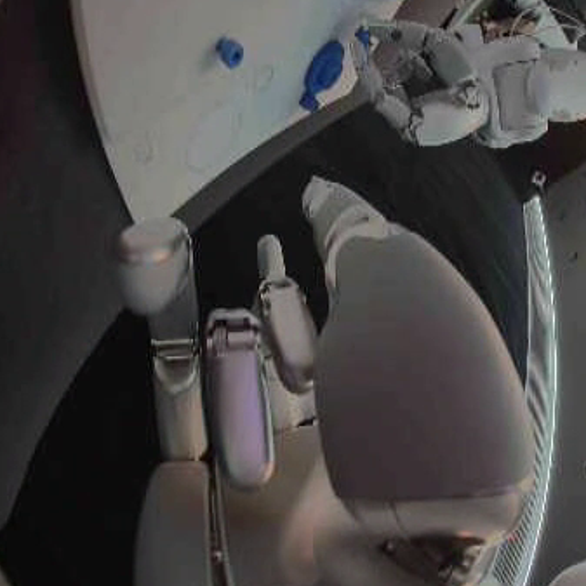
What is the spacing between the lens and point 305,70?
8.47 inches

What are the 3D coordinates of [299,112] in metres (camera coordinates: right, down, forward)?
(0.003, -0.198, 0.285)

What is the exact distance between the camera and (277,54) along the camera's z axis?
165 mm

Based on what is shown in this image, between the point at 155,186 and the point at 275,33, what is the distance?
137 millimetres

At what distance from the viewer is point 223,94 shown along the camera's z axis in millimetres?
159

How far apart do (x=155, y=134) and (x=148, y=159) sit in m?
0.017

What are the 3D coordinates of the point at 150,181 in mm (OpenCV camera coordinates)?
(-115, -68, 161)

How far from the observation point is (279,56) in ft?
0.551

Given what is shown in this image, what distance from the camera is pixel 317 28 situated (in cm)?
16.8

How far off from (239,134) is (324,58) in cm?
11.6

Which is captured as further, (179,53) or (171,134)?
(171,134)

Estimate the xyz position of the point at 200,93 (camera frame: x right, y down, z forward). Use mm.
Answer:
(-70, -112, 139)

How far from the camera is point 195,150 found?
18.2cm

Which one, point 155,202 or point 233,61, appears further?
point 155,202

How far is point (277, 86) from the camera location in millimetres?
203

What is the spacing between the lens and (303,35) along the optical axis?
16.6cm

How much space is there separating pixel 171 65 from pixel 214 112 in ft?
0.210

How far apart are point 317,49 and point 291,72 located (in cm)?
3.8

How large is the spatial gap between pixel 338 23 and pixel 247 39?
126 millimetres

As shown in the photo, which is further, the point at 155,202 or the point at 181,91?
the point at 155,202

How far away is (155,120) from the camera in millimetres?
125
